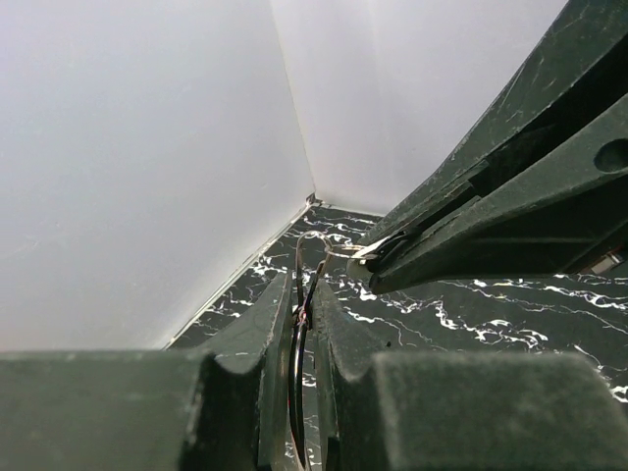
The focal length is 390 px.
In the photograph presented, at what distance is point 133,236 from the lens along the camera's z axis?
2.222 feet

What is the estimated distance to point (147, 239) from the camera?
0.699 metres

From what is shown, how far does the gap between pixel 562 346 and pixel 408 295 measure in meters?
0.237

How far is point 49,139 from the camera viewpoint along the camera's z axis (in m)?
0.551

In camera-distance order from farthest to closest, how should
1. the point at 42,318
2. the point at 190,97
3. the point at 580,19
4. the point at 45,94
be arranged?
the point at 190,97
the point at 42,318
the point at 45,94
the point at 580,19

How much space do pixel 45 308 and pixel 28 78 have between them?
1.087 ft

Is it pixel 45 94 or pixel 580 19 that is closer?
pixel 580 19

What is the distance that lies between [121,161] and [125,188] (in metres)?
0.046

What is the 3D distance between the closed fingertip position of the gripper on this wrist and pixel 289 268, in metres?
0.679

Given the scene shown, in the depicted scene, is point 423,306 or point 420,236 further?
point 423,306

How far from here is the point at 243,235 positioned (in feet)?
2.903

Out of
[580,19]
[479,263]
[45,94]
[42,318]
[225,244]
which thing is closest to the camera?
[580,19]

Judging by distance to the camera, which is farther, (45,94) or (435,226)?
(45,94)

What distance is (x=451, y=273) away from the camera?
0.141 metres

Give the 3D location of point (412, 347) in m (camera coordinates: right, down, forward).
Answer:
(0.164, 0.170, 0.593)

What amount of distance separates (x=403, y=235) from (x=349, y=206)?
2.940 ft

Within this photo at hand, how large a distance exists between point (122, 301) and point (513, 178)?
27.01 inches

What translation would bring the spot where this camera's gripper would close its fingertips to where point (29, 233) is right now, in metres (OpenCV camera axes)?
(-0.400, -0.026, 0.402)

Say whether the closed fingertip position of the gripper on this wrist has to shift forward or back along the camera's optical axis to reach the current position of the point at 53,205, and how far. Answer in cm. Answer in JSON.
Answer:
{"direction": "forward", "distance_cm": 42.1}

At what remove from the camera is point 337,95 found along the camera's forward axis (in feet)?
2.740

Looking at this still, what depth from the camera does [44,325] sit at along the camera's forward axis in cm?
58.2

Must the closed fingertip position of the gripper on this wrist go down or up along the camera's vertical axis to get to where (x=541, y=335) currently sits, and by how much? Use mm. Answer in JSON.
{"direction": "down", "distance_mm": 123}

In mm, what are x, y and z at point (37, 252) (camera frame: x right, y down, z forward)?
(-398, 22, 563)

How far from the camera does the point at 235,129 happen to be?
2.664 feet

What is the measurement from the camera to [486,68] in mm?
625

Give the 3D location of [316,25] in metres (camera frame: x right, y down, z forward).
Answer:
(0.019, -0.427, 0.764)

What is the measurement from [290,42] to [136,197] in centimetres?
46.7
